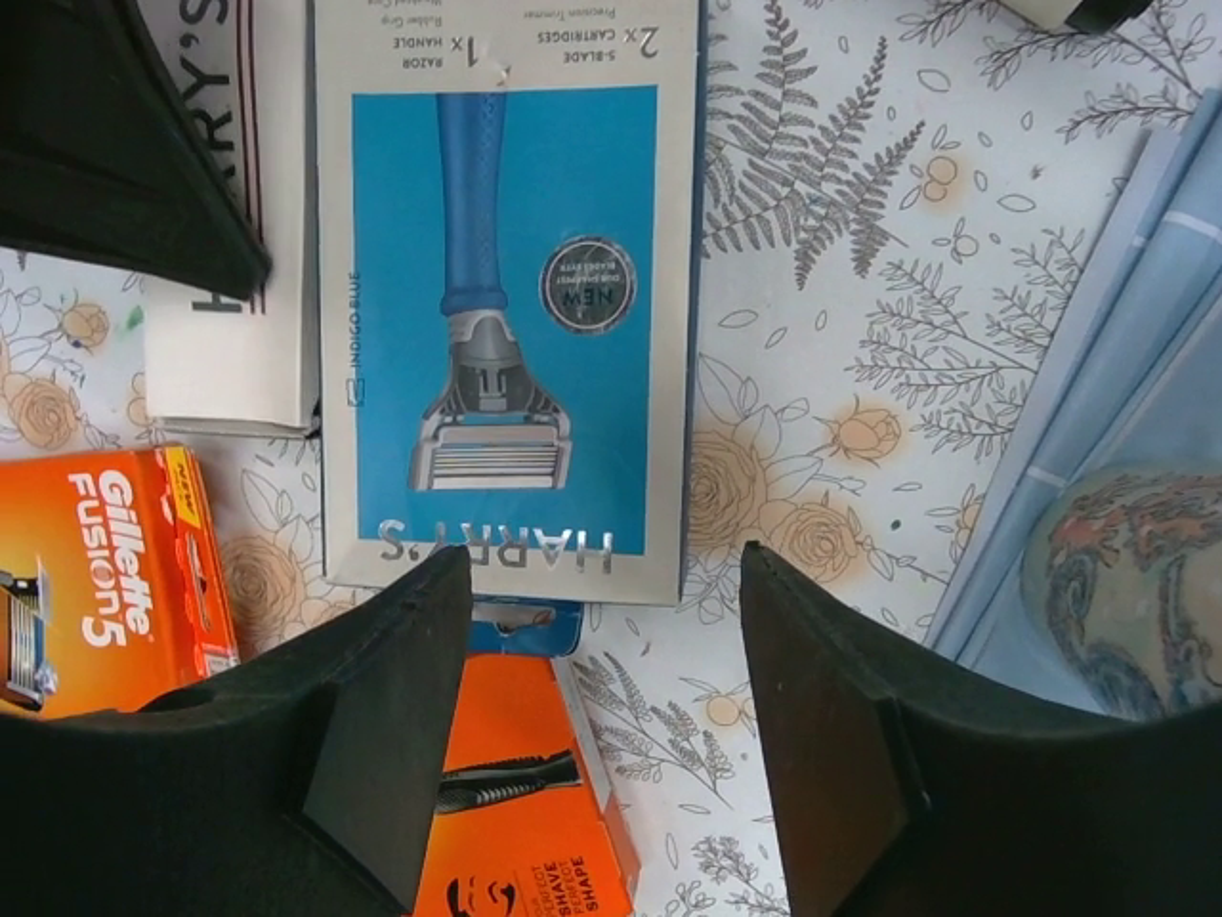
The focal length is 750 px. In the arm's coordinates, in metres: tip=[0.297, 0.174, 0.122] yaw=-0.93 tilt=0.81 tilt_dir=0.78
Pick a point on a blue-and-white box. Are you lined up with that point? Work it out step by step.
Blue-and-white box: pixel (506, 142)
Where the gripper would land if lowered straight down: (644, 513)
Offset right in the picture ≈ -0.039 m
Offset up in the picture ≈ 0.106 m
Picture right, in the arm's axes = (cos(yaw), sin(yaw)) = (cos(-0.93), sin(-0.93)) = (0.598, -0.802)
Picture up, in the arm's axes = (-sin(yaw), cos(yaw)) = (0.802, 0.598)
Move = offset right × picture right + offset up × picture up = -0.039 × (0.598, -0.802) + 0.106 × (0.802, 0.598) = (0.062, 0.095) m
Goal = tip + move = (0.297, 0.174) + (0.062, 0.095) = (0.359, 0.269) m
Distance to move = √(0.062² + 0.095²) = 0.113 m
Lined up (within 0.02 m)? 0.113 ≥ 0.02, so no
